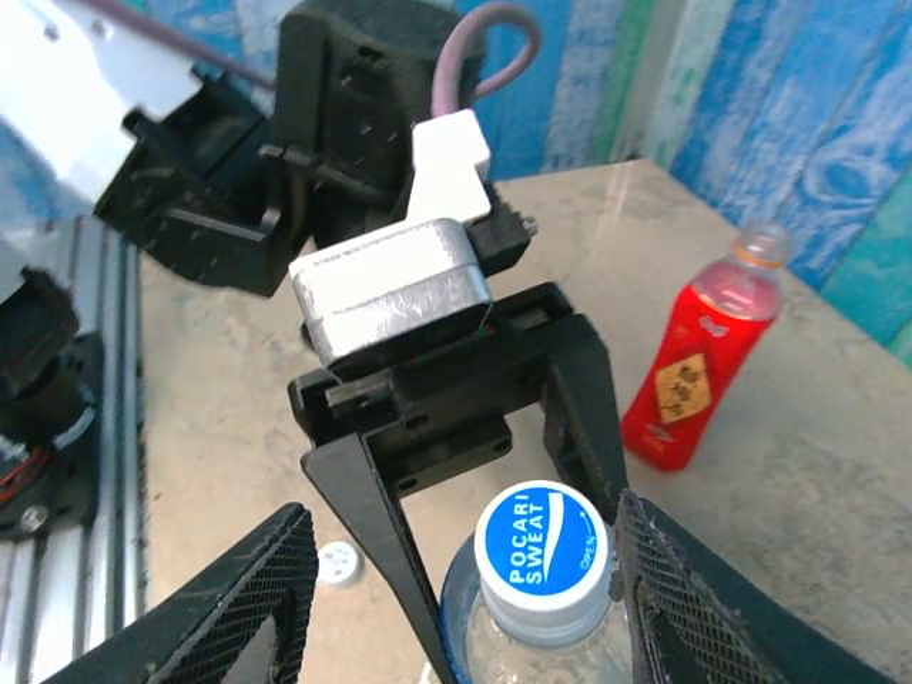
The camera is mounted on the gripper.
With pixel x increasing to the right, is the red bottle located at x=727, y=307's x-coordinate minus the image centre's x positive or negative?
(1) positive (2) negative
1
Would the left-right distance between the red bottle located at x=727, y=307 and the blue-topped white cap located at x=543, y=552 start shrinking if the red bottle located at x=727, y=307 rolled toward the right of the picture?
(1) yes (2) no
2
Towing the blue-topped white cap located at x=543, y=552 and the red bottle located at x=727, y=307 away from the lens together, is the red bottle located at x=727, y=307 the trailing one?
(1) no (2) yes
1
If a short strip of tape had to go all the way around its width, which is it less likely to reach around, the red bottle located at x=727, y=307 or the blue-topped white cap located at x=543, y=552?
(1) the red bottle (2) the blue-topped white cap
1
